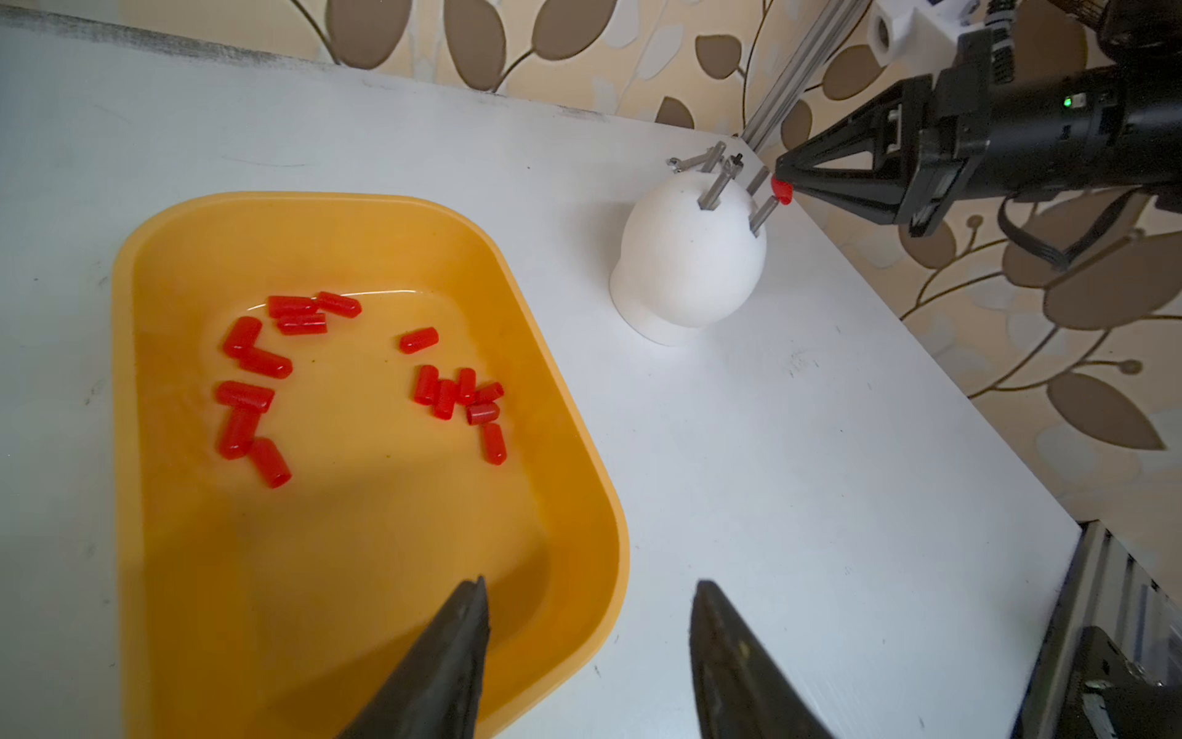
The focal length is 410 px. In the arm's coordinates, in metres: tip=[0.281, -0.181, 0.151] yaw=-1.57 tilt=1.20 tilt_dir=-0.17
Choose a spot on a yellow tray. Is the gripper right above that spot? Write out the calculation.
Yellow tray: pixel (281, 591)
Spot straight below the gripper: (472, 669)
Error right in the image: about -0.087 m
Error up in the image: about 0.023 m
Image right, in the arm's axes = (cos(yaw), sin(yaw)) = (cos(-1.57), sin(-1.57)) = (0.001, -1.000)
Image up, in the arm's axes = (-sin(yaw), cos(yaw)) = (1.000, 0.001)
Move = error right * image right + error up * image up = -0.087 * (0.001, -1.000) + 0.023 * (1.000, 0.001) = (0.023, 0.087) m
Target = tip + move = (0.281, -0.181) + (0.023, 0.087) = (0.304, -0.094) m
Length of the move = sqrt(0.023^2 + 0.087^2) = 0.090 m
Lined up (within 0.02 m)? 0.090 >= 0.02, so no
